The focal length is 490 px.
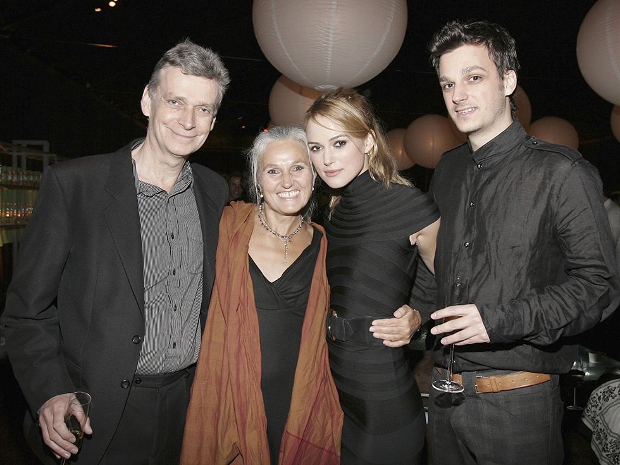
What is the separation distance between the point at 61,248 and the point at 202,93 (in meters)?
0.71

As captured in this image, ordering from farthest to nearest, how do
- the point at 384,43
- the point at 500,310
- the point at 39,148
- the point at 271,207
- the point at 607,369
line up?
the point at 39,148, the point at 607,369, the point at 384,43, the point at 271,207, the point at 500,310

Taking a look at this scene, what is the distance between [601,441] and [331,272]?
1931 millimetres

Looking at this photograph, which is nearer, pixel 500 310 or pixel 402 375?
pixel 500 310

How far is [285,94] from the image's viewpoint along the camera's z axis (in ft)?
13.0

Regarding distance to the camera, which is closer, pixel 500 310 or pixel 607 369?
pixel 500 310

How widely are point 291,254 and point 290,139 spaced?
0.47m

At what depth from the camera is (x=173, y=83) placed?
173 cm

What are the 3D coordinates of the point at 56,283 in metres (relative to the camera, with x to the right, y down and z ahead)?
(-0.79, 0.16, 1.54)

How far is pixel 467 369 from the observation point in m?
1.63

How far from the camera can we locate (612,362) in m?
3.68

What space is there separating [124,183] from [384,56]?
1.71 meters

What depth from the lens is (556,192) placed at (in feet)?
4.94

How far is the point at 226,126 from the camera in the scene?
16.2 metres

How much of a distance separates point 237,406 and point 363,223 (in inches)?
32.7

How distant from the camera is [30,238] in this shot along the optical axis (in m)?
1.50

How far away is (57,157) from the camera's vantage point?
723cm

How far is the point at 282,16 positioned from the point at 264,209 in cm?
109

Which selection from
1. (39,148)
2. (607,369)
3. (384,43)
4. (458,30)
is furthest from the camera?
(39,148)

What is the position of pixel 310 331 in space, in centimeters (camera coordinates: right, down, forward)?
(0, 38, 187)

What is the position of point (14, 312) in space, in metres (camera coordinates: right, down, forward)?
(-0.90, 0.24, 1.51)

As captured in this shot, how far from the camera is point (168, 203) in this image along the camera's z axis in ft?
5.77
